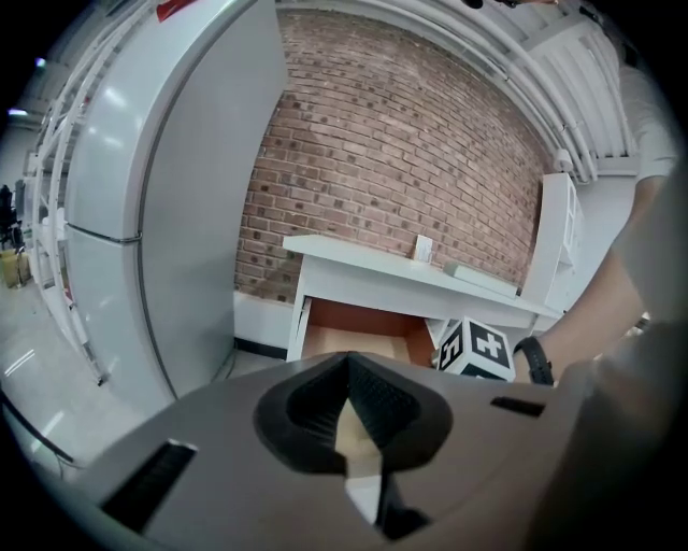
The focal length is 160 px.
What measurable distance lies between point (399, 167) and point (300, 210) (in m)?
0.550

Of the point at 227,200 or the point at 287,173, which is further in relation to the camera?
the point at 287,173

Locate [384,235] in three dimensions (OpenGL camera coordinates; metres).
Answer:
(0.201, 0.205, -0.809)

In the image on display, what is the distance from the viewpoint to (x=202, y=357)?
1.607 ft

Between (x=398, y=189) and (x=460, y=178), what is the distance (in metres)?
0.447

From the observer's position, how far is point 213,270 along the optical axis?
20.45 inches

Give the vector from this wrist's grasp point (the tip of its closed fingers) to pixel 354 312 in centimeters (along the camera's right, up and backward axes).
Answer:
(1.4, -3.8, -27.7)

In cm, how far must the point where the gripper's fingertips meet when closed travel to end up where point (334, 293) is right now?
16.9

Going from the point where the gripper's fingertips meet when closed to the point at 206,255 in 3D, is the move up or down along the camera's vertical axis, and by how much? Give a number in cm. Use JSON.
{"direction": "up", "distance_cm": 12.0}

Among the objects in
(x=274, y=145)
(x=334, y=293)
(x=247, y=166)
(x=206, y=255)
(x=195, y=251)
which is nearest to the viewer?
(x=334, y=293)

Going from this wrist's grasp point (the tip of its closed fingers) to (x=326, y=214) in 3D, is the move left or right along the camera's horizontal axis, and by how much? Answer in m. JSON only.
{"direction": "left", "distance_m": 0.098}

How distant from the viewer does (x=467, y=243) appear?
88.4 centimetres

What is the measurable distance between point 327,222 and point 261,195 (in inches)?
13.60

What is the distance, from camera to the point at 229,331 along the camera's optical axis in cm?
74.4

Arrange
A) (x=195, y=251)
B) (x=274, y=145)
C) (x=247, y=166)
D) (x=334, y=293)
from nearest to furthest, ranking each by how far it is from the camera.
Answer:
(x=334, y=293), (x=195, y=251), (x=247, y=166), (x=274, y=145)

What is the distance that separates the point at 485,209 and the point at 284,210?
1234 millimetres

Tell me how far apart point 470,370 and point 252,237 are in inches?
34.70

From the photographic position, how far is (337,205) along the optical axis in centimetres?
74.3

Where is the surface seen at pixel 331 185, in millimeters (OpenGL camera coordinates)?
(-64, 426, -716)

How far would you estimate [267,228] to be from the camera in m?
0.727

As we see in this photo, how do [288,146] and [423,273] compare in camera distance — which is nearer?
[423,273]

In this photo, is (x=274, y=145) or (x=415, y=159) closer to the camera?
(x=274, y=145)

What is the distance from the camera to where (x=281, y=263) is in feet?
2.551

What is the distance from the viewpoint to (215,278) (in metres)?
0.544

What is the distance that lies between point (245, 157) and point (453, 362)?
2.744 ft

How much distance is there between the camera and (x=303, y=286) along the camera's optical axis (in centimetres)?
26.8

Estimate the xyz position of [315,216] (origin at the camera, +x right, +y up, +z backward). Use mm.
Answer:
(-141, 278, -744)
